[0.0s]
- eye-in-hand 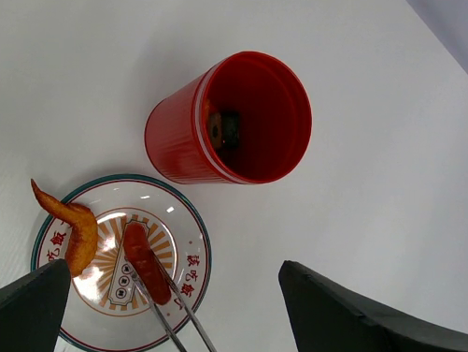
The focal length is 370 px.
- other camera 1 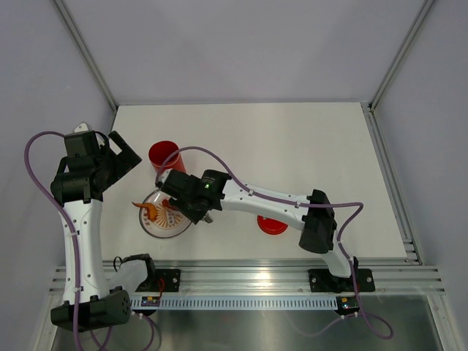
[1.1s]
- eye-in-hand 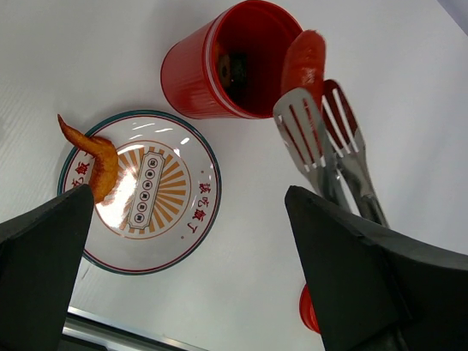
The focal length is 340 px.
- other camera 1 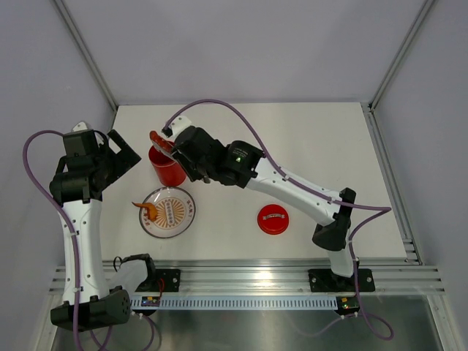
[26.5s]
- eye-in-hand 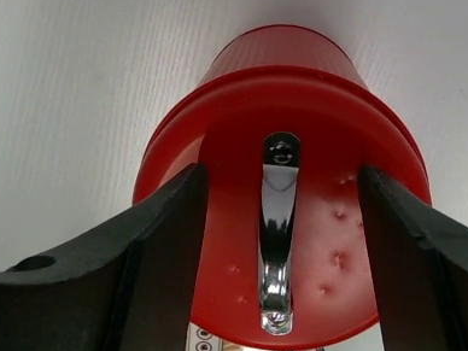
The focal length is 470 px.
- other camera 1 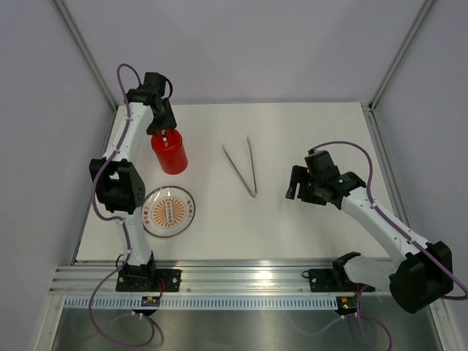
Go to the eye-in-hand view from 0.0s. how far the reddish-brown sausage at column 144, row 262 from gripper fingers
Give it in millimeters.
About 250 millimeters.

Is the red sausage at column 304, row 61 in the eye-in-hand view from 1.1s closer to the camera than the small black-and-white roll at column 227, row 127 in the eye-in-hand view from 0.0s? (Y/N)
Y.

